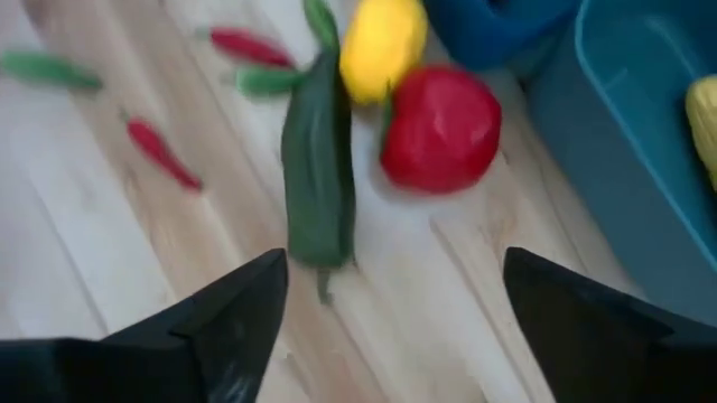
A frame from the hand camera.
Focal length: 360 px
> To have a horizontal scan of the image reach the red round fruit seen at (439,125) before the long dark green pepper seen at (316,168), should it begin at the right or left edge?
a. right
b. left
a.
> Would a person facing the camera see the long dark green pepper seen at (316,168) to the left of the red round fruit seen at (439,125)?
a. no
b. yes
a.
